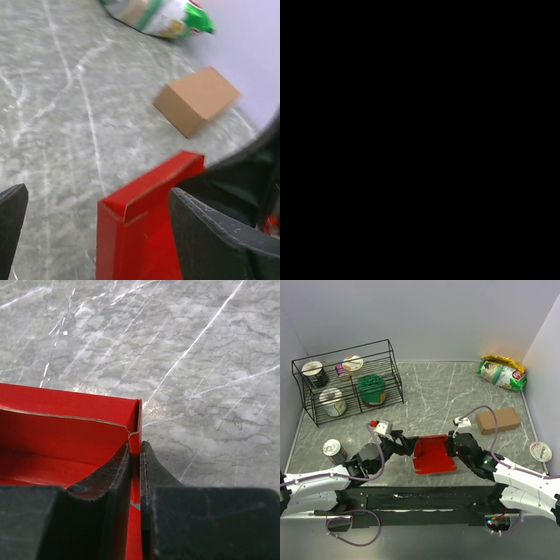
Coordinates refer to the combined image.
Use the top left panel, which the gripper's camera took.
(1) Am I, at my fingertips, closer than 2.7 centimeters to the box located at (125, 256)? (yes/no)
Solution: no
